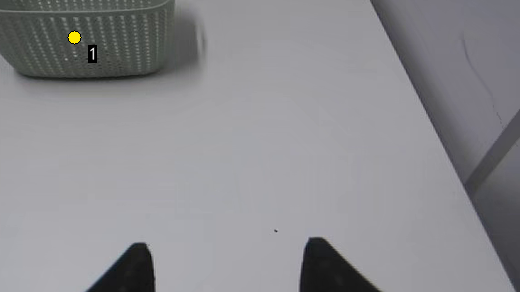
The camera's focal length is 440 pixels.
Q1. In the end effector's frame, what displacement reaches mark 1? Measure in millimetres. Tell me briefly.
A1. It's 150 millimetres to the left, 20 millimetres up and 376 millimetres forward.

